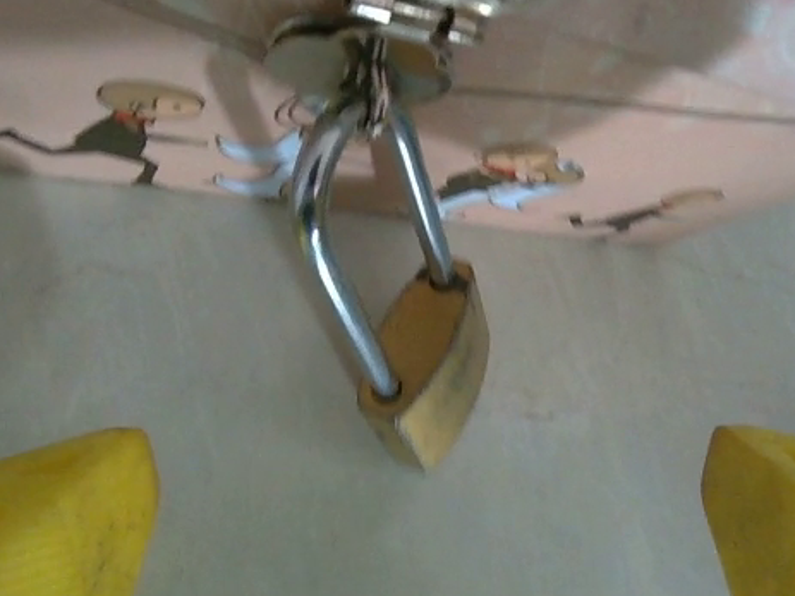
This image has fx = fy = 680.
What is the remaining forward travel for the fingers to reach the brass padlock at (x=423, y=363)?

about 0.016 m

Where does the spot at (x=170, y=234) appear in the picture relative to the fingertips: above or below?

above

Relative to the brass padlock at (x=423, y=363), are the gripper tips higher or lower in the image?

lower

